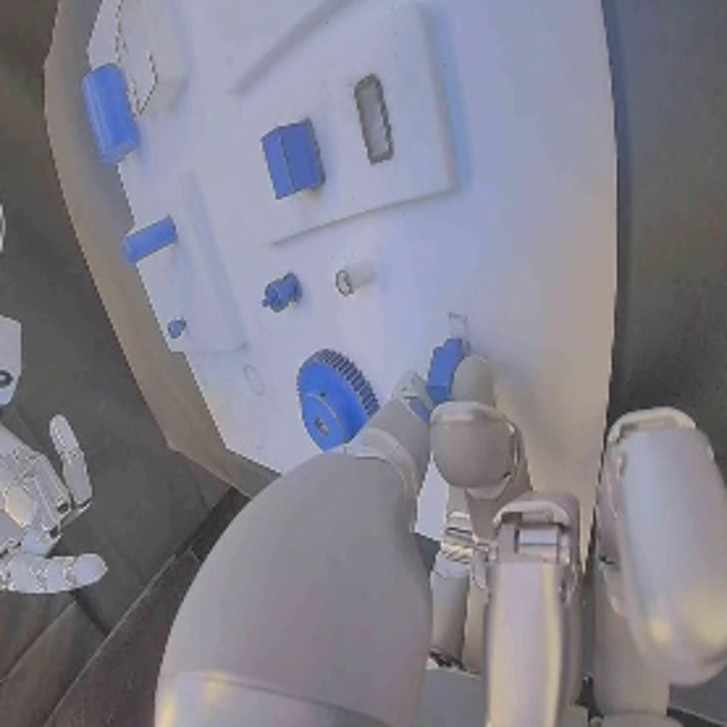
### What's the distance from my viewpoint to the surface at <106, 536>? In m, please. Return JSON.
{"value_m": 1.05}

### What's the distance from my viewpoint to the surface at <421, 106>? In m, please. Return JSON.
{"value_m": 0.11}

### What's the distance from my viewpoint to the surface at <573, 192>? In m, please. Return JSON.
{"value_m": 0.09}

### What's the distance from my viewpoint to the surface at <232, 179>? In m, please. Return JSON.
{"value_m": 0.19}

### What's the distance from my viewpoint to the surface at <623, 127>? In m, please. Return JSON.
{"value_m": 0.08}

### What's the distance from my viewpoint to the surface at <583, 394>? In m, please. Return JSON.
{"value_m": 0.11}

